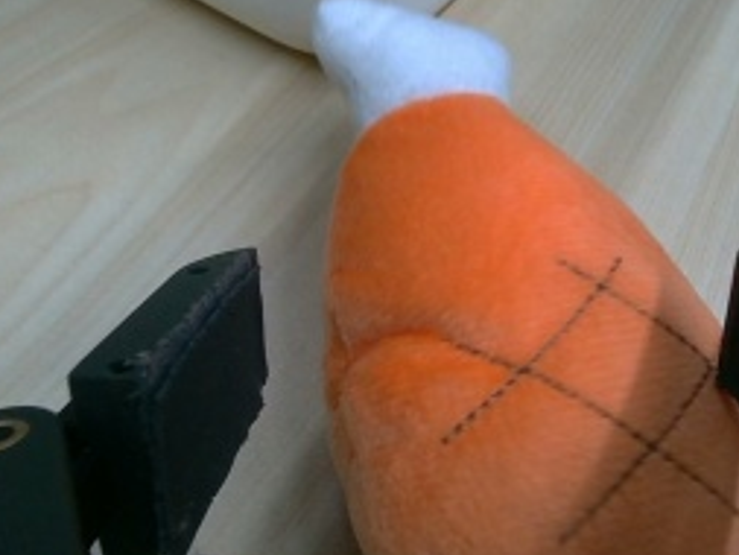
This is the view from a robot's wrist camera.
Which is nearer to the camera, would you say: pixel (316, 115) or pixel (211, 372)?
pixel (211, 372)

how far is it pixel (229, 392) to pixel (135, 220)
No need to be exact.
8 cm

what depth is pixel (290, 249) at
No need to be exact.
16 cm

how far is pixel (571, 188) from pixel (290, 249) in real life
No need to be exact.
7 cm

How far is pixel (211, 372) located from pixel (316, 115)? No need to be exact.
11 cm

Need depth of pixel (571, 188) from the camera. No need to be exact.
10 cm

